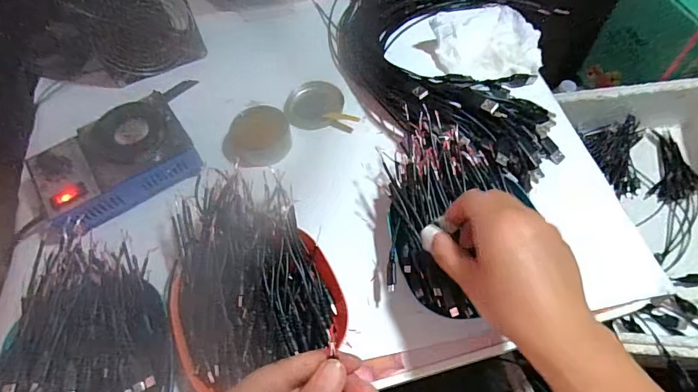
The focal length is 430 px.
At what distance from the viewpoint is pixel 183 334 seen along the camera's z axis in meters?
0.35

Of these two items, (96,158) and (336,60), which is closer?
(96,158)

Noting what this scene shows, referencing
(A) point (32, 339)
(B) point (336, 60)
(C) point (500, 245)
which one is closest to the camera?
(C) point (500, 245)

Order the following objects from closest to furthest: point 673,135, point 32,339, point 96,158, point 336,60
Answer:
point 32,339 < point 96,158 < point 336,60 < point 673,135

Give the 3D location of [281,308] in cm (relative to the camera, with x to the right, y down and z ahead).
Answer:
(-5.5, 9.2, 34.8)

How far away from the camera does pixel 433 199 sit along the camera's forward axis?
1.277 feet

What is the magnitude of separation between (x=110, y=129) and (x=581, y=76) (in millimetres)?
866

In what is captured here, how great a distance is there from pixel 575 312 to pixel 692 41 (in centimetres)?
62.3

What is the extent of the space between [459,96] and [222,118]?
0.904 ft

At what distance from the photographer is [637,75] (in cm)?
75.7

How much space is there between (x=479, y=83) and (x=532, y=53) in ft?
0.26

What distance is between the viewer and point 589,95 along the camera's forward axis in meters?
0.75

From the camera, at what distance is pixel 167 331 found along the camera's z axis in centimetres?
36.0

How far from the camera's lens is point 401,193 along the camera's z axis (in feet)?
1.28

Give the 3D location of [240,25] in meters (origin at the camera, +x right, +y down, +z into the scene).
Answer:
(-0.148, -0.233, 0.584)

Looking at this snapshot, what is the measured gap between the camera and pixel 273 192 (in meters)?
0.39

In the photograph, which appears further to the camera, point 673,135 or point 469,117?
point 673,135

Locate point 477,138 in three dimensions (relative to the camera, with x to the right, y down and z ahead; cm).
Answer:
(13.0, -5.8, 43.2)

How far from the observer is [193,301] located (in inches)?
14.15

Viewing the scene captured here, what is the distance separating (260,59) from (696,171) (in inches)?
27.76

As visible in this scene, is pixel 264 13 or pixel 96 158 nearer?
pixel 96 158

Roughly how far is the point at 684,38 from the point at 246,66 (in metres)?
0.66

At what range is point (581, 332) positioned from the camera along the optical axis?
0.855 feet
